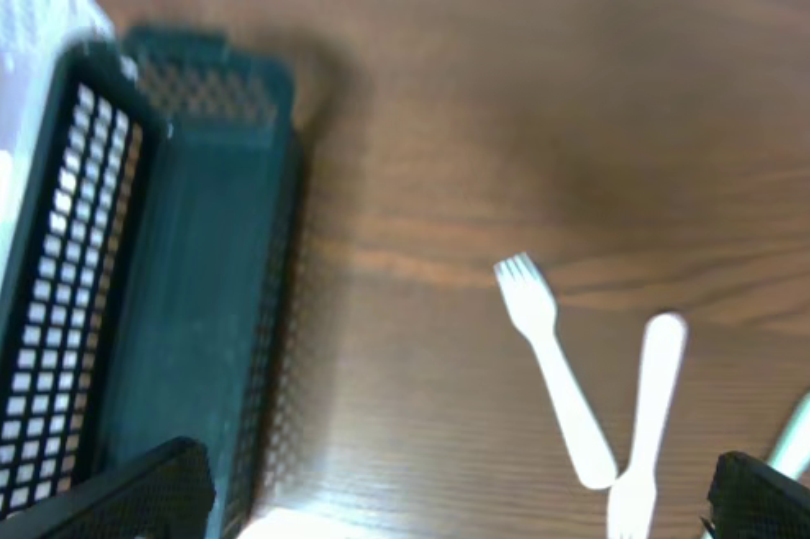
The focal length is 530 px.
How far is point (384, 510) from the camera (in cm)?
33.9
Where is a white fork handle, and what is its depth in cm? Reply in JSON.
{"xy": [582, 433], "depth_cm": 35.0}
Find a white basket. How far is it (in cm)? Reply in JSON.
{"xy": [4, 38], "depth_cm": 35.9}
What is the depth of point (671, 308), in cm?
36.3
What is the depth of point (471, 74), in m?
0.38
